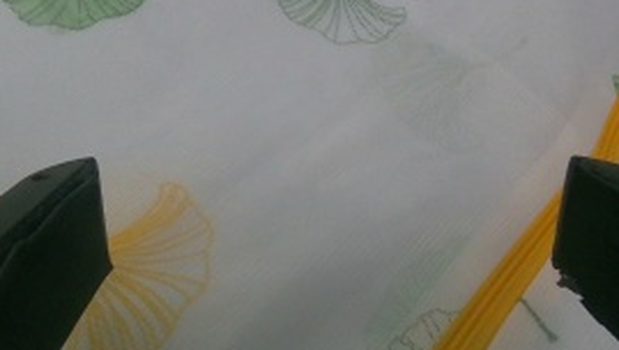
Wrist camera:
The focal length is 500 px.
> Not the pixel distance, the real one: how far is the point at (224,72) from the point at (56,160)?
54 millimetres
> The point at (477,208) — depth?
152 millimetres
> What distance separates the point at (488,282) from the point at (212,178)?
82 millimetres
